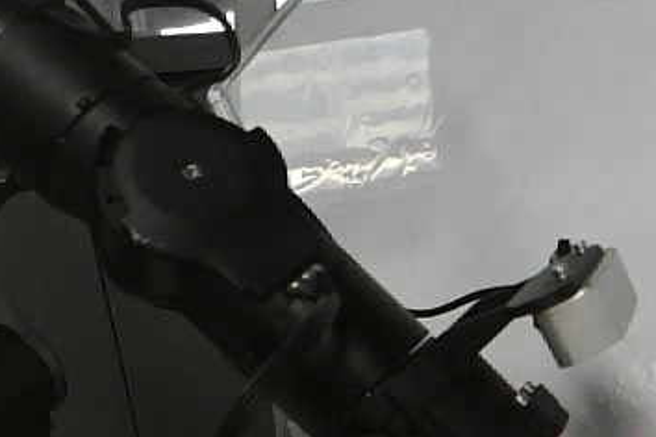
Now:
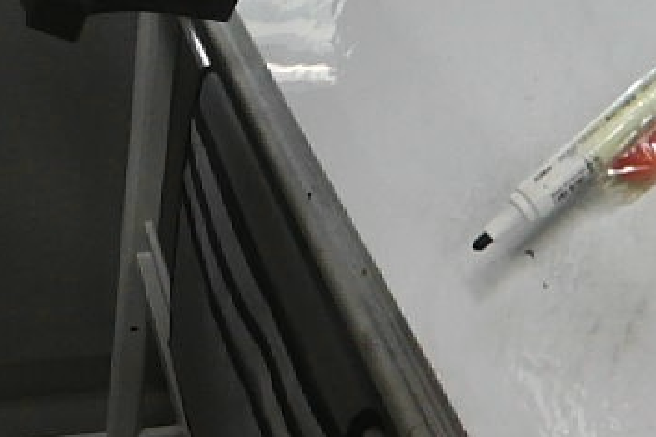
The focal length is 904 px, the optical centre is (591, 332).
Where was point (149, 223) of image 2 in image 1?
hidden
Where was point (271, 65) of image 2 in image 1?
hidden
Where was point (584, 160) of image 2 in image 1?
out of view
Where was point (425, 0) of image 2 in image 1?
hidden
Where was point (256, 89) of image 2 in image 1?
hidden
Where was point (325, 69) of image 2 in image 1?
hidden
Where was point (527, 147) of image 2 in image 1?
out of view
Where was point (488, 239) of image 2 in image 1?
out of view
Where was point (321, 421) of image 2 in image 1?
out of view
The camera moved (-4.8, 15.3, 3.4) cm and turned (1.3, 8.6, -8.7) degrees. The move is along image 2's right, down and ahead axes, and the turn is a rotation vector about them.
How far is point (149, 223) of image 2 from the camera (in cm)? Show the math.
Match in image 1: hidden, so can't triangulate
Estimated depth ≈ 97.2 cm
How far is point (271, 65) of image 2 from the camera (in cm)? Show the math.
Match in image 1: hidden, so can't triangulate
Estimated depth ≈ 48.8 cm
